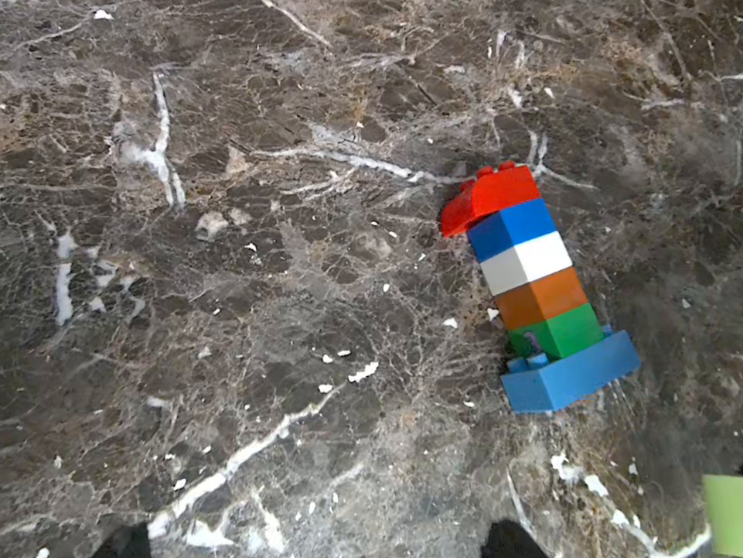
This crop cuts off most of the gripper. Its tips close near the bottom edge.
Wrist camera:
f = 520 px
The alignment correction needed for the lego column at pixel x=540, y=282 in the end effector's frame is 12.0 cm right and 4.8 cm down.
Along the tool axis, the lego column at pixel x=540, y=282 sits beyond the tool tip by 17.1 cm.
